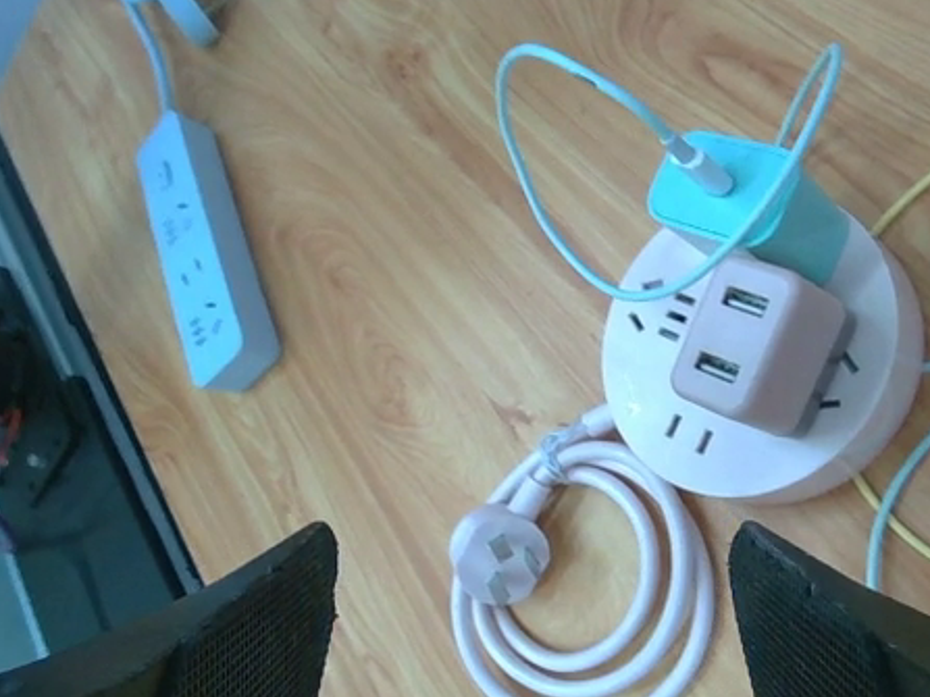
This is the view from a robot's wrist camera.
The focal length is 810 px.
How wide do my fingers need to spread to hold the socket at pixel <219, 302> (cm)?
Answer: I'd say 5.0 cm.
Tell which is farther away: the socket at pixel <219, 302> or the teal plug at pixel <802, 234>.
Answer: Farther: the socket
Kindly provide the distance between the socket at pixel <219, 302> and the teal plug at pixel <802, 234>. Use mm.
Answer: Straight line: 308 mm.
